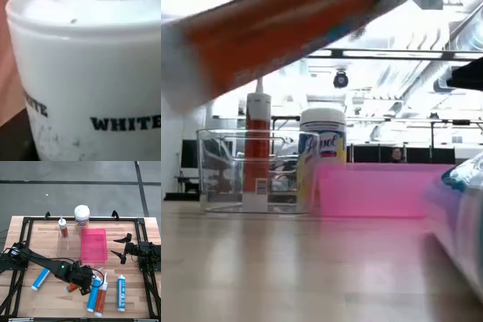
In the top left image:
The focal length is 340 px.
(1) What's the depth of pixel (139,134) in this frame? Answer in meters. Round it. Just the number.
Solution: 0.06
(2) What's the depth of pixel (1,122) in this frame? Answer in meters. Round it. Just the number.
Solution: 0.29
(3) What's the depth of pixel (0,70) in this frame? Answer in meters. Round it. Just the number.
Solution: 0.30
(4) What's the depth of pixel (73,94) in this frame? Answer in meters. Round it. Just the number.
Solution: 0.06
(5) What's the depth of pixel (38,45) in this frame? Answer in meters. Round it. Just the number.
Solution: 0.06
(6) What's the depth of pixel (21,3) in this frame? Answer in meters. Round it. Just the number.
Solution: 0.07
